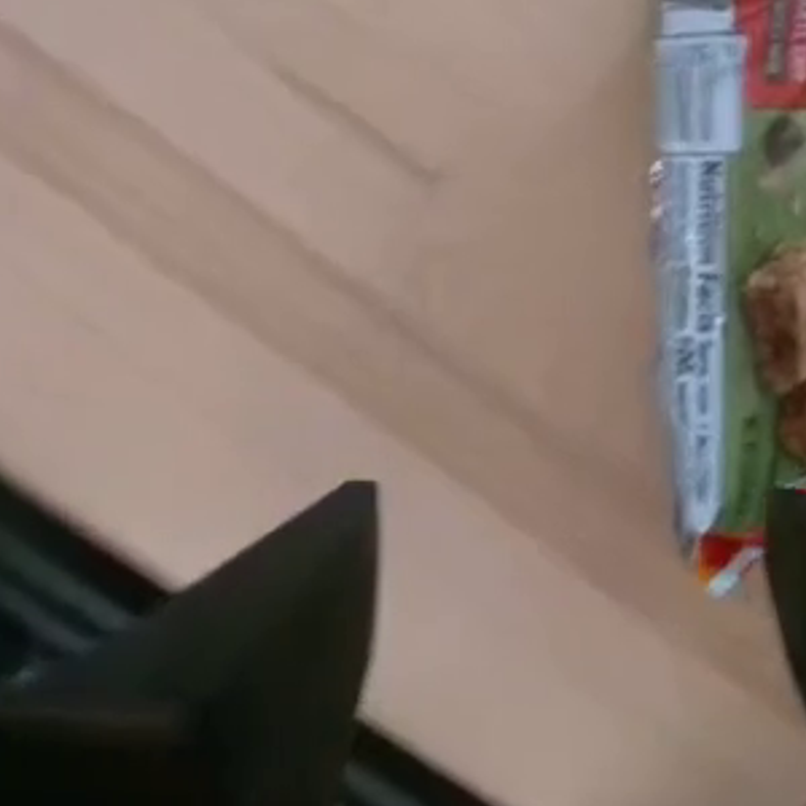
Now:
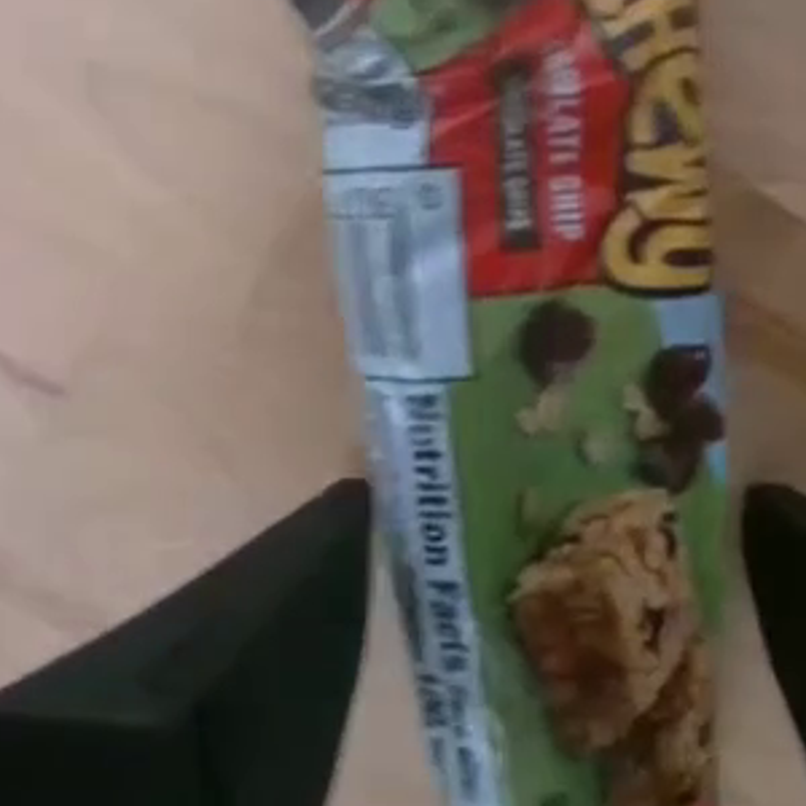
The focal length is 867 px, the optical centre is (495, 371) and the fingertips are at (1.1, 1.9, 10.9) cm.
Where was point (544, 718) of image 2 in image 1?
[752, 365]
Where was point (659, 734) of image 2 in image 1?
out of view
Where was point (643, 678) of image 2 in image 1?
out of view
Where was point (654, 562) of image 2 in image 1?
out of view
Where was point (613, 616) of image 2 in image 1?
[796, 311]
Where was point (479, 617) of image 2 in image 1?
[726, 296]
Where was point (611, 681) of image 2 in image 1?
[790, 351]
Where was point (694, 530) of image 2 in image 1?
out of view
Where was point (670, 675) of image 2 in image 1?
out of view
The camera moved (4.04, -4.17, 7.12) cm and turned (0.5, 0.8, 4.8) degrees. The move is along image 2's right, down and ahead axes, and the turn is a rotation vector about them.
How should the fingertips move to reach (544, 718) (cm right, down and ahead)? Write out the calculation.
Match in image 1: (752, 365)
Lens distortion: small
Without the rotation = (752, 365) rotated by (-0.5, -0.8, -4.8) degrees = (738, 352)
Parallax in y = 352 - 718 = -366 px
Pixels from centre = 352 - 371 = -19 px
Depth = (focal length · move down - pixels from centre · move ahead) / parallax = (867 · (-4.17) - (-19) · 7.12) / (-366) = (-3615.39 - (-135.28)) / (-366) = -3480.11 / (-366) = 9.5 cm
Right of the camera = (x - centre x) · depth / focal length = (544 - 495) · 9.5 / 867 = 0.5 cm
Down from the camera = (y - centre y) · depth / focal length = (718 - 371) · 9.5 / 867 = 3.8 cm
From the fingertips = (right, down, depth) - fingertips = (0.5, 3.8, 9.5) - (1.1, 1.9, 10.9) = (-0.6, 1.9, -1.4) cm
Between the fingers? maybe
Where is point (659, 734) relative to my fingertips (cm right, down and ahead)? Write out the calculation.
Match in image 1: out of view, so can't triangulate
Estimated depth ≈ 9.4 cm
Right of the camera = (x - centre x) · depth / focal length = (659 - 495) · 9.4 / 867 = 1.8 cm
Down from the camera = (y - centre y) · depth / focal length = (734 - 371) · 9.4 / 867 = 3.9 cm
From the fingertips = (right, down, depth) - fingertips = (1.8, 3.9, 9.4) - (1.1, 1.9, 10.9) = (0.7, 2.0, -1.5) cm
Between the fingers? maybe
